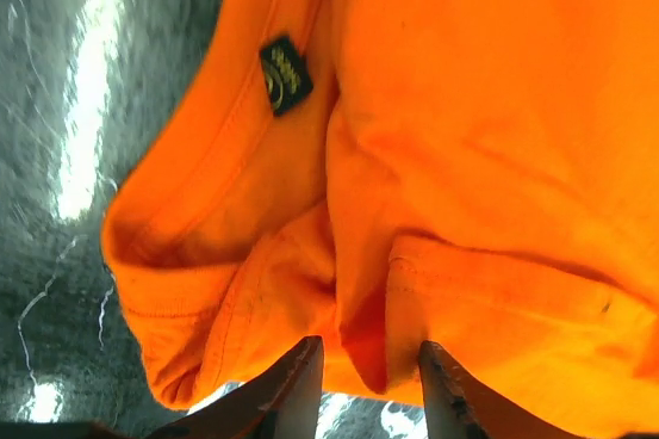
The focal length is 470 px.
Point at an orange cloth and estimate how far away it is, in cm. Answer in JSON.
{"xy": [509, 181], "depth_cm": 14.6}
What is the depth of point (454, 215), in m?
0.15
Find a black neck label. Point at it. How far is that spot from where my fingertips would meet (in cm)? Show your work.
Where the fingertips would meet: pixel (371, 348), depth ≈ 14.9 cm
Black neck label: pixel (286, 78), depth ≈ 11.7 cm
Forward = object depth - fingertip depth = 11.7 - 14.9 = -3.2 cm
Right of the fingertips ≈ -2.1 cm
Down from the fingertips ≈ -7.2 cm
Distance = sqrt(forward^2 + right^2 + down^2) = sqrt((-3.2)^2 + (-2.1)^2 + (-7.2)^2) = 8.2 cm
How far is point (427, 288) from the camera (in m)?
0.15
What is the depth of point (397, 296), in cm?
14.8
